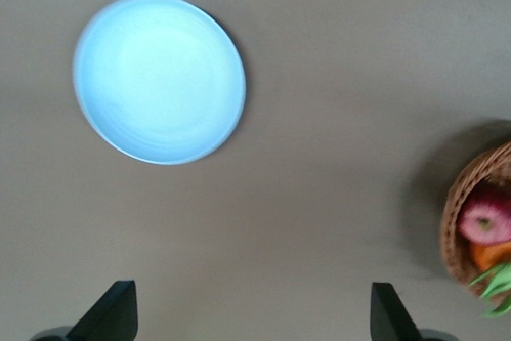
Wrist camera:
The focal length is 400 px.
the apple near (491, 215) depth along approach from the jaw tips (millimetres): 294
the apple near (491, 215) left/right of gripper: right
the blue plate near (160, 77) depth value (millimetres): 487
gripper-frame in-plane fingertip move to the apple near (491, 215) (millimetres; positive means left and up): (-257, -34)
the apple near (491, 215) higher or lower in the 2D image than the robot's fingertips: higher
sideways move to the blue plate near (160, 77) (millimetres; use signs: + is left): +136
